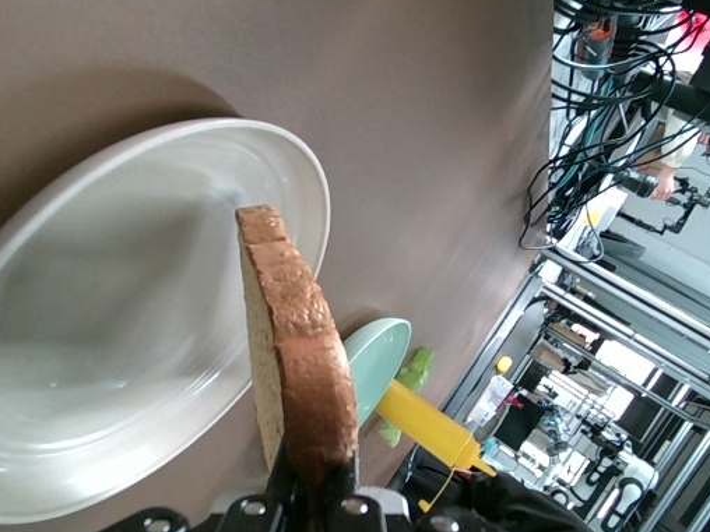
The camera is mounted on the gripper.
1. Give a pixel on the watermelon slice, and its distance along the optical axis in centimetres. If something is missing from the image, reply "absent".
absent
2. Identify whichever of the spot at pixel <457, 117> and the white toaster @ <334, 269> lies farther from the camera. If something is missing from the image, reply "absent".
absent
